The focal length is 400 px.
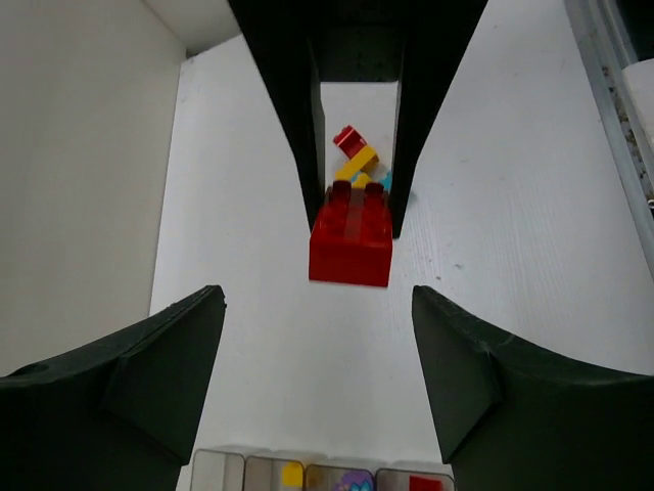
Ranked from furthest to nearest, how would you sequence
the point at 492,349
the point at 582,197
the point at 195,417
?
1. the point at 582,197
2. the point at 195,417
3. the point at 492,349

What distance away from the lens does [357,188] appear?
198 millimetres

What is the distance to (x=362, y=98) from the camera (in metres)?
0.616

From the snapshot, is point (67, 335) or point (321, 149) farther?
point (67, 335)

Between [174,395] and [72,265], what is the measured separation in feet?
1.898

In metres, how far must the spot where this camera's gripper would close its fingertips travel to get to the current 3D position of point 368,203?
0.056

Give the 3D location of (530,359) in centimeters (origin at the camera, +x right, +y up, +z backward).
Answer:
(4.0, -2.1, -7.8)

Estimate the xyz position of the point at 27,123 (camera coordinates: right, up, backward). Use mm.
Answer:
(-424, 179, -554)

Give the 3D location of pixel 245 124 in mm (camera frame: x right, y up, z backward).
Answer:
(-151, 227, -714)

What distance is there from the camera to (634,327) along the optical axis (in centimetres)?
38.4

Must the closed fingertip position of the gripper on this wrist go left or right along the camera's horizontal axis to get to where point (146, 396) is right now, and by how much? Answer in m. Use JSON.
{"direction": "left", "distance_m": 0.036}

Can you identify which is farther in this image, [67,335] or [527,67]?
[67,335]

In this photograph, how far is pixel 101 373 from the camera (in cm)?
7.4

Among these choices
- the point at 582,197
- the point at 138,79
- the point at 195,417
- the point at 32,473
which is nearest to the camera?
the point at 32,473

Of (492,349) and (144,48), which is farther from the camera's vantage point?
(144,48)

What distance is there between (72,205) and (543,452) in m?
0.684

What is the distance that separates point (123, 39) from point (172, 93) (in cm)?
12.5

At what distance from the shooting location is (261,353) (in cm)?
55.9

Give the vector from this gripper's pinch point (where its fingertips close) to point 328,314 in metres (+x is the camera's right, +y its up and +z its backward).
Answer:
(0.004, -0.068, -0.382)

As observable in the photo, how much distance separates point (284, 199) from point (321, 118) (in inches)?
18.03

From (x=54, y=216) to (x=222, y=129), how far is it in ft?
1.028

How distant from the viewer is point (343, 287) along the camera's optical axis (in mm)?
534

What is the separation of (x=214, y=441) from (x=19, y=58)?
0.604 metres

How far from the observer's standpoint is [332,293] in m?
0.538

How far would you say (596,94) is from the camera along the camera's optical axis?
0.465 m

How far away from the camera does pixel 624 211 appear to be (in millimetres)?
417

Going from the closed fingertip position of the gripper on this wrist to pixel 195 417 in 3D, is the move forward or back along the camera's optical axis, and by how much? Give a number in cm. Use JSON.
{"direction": "back", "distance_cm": 2.7}
